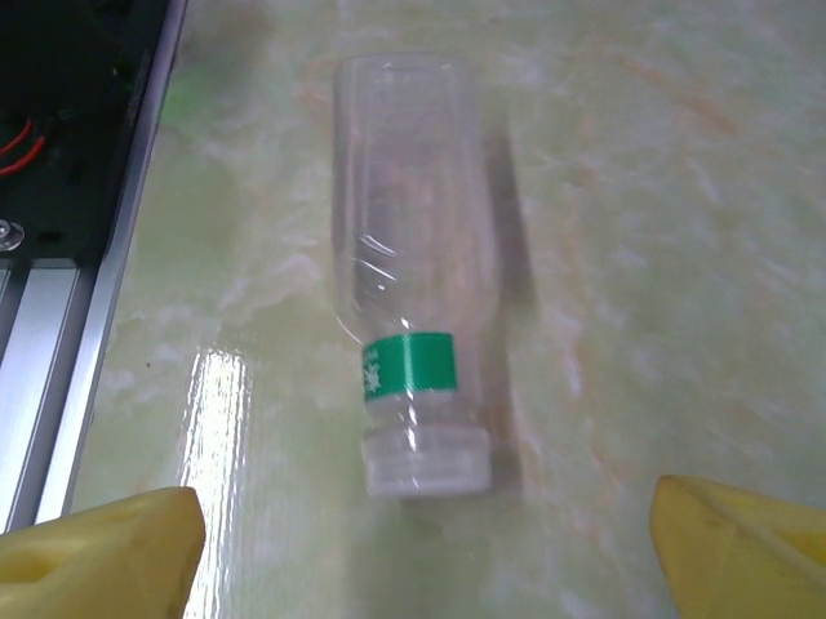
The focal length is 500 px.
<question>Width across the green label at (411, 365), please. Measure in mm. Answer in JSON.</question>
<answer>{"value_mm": 18}</answer>
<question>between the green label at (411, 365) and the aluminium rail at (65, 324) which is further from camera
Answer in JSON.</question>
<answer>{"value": "aluminium rail"}</answer>
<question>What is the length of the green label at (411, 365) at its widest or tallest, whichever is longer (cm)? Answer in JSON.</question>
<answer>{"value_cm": 3.0}</answer>
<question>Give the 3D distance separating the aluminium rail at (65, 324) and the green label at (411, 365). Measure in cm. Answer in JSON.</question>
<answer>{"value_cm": 15.5}</answer>
